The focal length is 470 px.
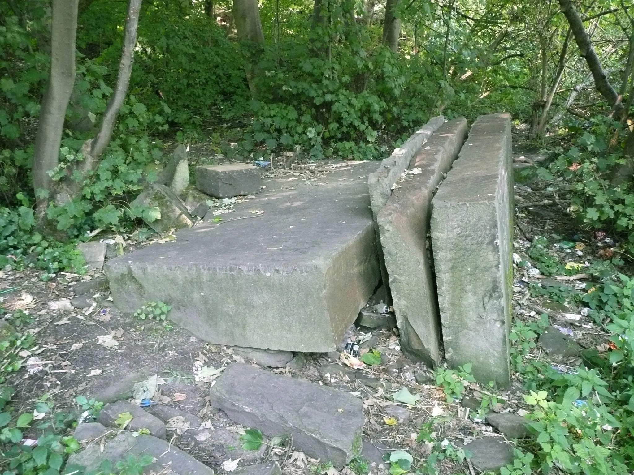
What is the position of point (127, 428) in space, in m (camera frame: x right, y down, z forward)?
(-0.87, 0.87, 2.17)

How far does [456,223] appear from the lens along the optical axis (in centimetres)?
249

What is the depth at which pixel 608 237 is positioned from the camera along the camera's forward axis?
14.5 feet

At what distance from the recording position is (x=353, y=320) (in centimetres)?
298

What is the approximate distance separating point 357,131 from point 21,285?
4.36 m

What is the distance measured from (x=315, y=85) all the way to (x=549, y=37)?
395 cm

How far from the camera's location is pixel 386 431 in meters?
2.48

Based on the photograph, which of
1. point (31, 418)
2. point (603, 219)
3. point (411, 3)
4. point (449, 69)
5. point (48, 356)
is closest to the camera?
point (31, 418)

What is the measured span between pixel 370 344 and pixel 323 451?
1080mm

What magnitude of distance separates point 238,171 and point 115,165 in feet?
3.33

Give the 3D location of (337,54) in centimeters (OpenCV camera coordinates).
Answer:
(26, -232, 598)

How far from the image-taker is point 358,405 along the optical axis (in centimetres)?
232

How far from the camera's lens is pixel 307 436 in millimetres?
2166

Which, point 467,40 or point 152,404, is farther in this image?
point 467,40

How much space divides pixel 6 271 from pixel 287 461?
259 centimetres

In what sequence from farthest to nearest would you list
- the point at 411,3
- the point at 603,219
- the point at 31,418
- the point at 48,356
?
the point at 411,3
the point at 603,219
the point at 48,356
the point at 31,418

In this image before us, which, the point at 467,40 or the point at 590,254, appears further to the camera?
the point at 467,40

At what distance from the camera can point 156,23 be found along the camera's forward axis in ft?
23.2

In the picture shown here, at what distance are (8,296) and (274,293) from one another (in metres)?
1.88

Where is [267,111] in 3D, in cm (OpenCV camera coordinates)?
(-62, -156, 587)

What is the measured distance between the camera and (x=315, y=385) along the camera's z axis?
2492mm

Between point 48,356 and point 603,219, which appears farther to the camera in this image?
point 603,219

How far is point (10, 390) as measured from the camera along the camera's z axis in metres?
2.30
